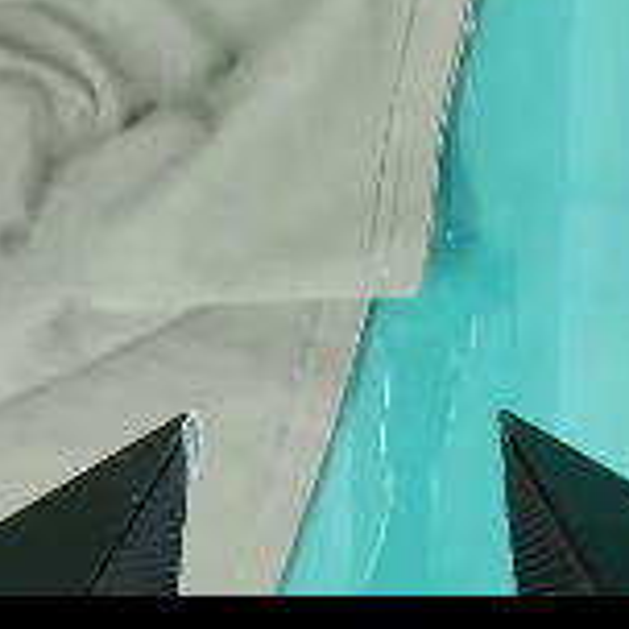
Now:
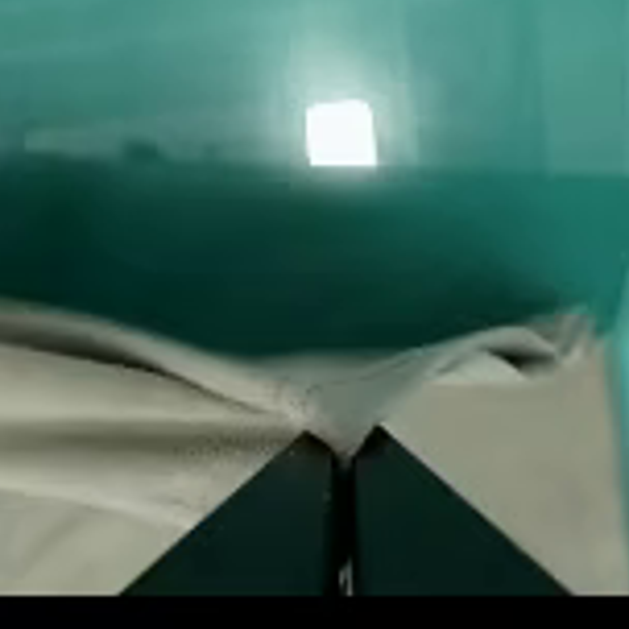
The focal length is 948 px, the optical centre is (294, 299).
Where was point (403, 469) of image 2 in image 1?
on the gripper
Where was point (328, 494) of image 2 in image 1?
on the gripper
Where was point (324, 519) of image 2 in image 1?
on the gripper
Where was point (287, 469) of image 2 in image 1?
on the gripper
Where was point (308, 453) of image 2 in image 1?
on the gripper
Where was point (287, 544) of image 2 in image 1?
on the gripper
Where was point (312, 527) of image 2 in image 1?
on the gripper
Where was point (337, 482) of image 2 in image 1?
on the gripper
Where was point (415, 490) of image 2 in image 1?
on the gripper
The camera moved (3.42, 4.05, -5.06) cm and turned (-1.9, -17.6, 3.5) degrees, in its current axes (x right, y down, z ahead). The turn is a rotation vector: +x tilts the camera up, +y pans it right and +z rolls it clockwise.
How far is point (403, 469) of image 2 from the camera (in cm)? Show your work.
In image 1: it moves with the camera, so can't triangulate
Depth ≈ 14.4 cm
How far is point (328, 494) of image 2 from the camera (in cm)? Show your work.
In image 1: it moves with the camera, so can't triangulate
Depth ≈ 13.2 cm
